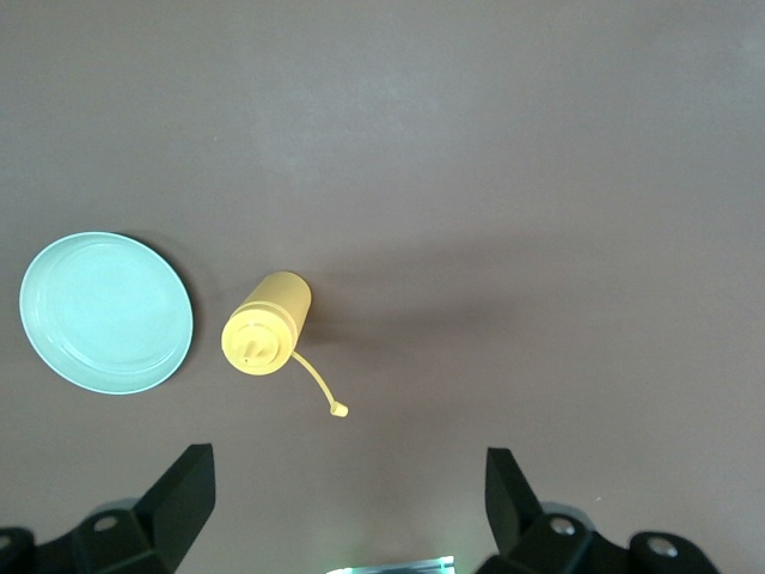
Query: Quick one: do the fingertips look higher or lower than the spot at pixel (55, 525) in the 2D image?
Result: In the 2D image, the fingertips appear higher than the spot at pixel (55, 525).
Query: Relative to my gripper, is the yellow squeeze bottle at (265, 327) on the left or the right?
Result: Left.
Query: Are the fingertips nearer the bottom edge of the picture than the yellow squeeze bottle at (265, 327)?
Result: Yes.
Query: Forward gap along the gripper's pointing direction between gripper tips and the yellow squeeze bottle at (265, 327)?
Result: 23.6 centimeters in the pointing direction.
